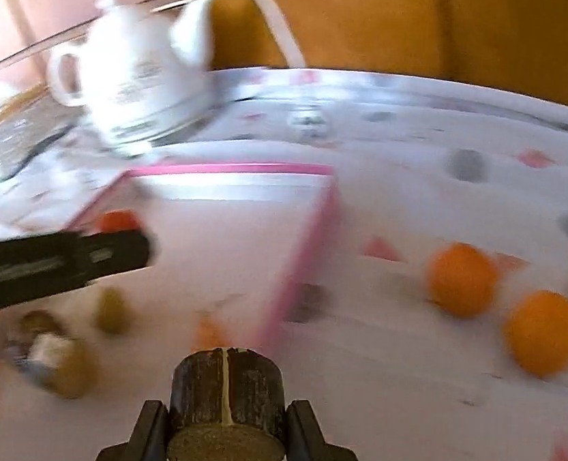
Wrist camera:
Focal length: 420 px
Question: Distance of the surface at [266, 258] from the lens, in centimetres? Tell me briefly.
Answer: Close to 26.1cm.

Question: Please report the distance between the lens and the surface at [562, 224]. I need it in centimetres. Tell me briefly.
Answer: That's 26.0cm.

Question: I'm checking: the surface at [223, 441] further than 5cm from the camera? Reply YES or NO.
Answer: YES

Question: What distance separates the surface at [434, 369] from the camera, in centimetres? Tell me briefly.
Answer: The depth is 18.6cm.

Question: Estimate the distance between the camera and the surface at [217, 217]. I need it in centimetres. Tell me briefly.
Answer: Roughly 30.8cm.

